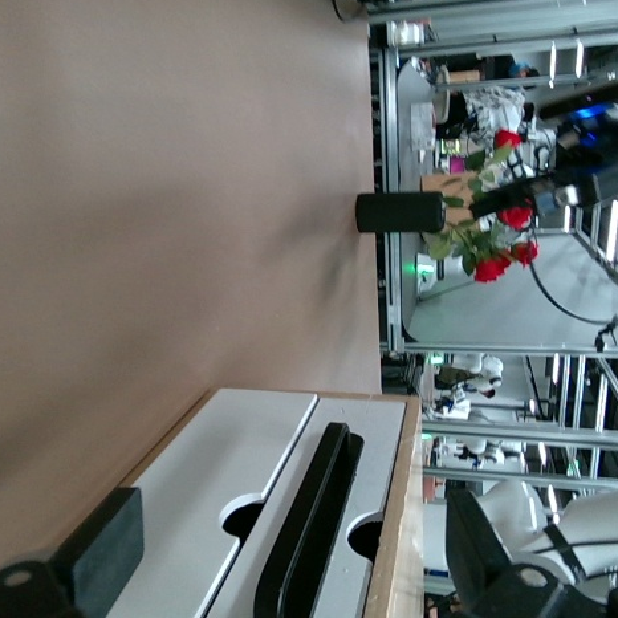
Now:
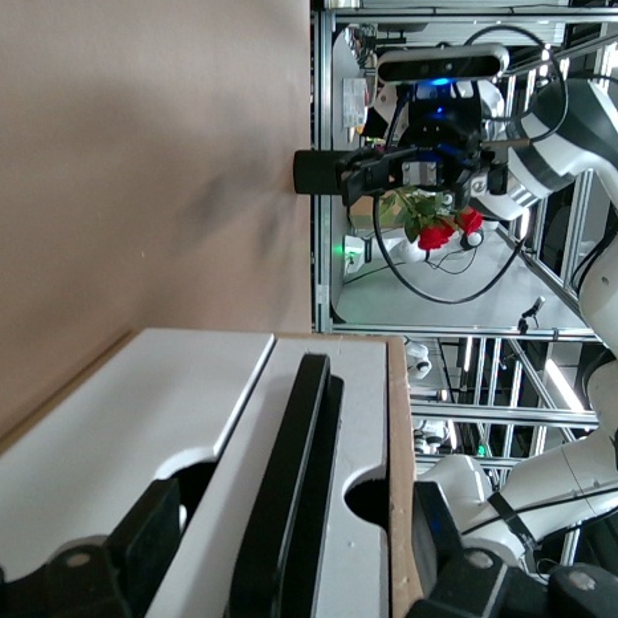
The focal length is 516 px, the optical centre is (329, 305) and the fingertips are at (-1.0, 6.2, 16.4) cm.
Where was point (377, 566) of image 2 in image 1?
[360, 587]
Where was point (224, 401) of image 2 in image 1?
[273, 455]
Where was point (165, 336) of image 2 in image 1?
[235, 395]
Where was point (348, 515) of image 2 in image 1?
[347, 548]
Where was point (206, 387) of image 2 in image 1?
[261, 443]
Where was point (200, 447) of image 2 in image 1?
[253, 492]
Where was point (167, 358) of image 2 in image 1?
[235, 416]
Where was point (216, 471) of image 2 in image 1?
[262, 511]
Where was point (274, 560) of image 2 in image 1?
[281, 579]
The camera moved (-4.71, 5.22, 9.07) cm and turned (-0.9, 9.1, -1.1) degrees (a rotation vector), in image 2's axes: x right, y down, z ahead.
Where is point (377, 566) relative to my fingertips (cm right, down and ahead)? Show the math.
Match in image 1: (360, 587)
Lens distortion: small
Corrected for the turn = (360, 587) rotated by (0.9, -9.1, 1.1) degrees = (273, 577)
Disparity in x = 273 - 377 = -104 px
Pixels from centre = 273 - 329 = -56 px
Depth = (focal length · move right - pixels from centre · move ahead) / disparity = (516 · (-4.71) - (-56) · 9.07) / (-104) = (-2430.36 - (-507.92)) / (-104) = -1922.44 / (-104) = 18.5 cm
Right of the camera = (x - centre x) · depth / focal length = (377 - 329) · 18.5 / 516 = 1.7 cm
Down from the camera = (y - centre y) · depth / focal length = (566 - 305) · 18.5 / 516 = 9.4 cm
Offset = (right, down, depth) - fingertips = (1.7, 9.4, 18.5) - (-1.0, 6.2, 16.4) = (2.7, 3.2, 2.1) cm
Would the fingertips close on that exact spot? no
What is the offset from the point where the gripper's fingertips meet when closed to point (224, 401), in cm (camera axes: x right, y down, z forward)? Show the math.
Match in image 1: (273, 455)
Lens distortion: small
Corrected for the turn = (273, 455) rotated by (0.9, -9.1, 1.1) degrees = (185, 449)
Disparity in y = 449 - 401 = 48 px
Pixels from centre = 449 - 305 = 144 px
Depth = (focal length · move down - pixels from centre · move ahead) / disparity = (516 · 5.22 - 144 · 9.07) / 48 = (2693.52 - 1306.08) / 48 = 1387.44 / 48 = 28.9 cm
Right of the camera = (x - centre x) · depth / focal length = (224 - 329) · 28.9 / 516 = -5.9 cm
Down from the camera = (y - centre y) · depth / focal length = (401 - 305) · 28.9 / 516 = 5.4 cm
Offset = (right, down, depth) - fingertips = (-5.9, 5.4, 28.9) - (-1.0, 6.2, 16.4) = (-4.9, -0.8, 12.5) cm
Would the fingertips close on that exact spot? no
